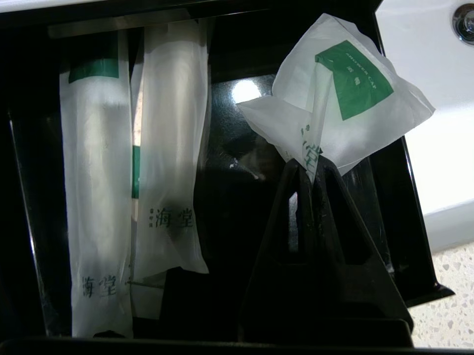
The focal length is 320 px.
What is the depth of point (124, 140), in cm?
17.3
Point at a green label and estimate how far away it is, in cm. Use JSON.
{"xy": [362, 85], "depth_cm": 13.0}
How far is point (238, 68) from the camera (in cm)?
19.5
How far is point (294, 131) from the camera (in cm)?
12.7
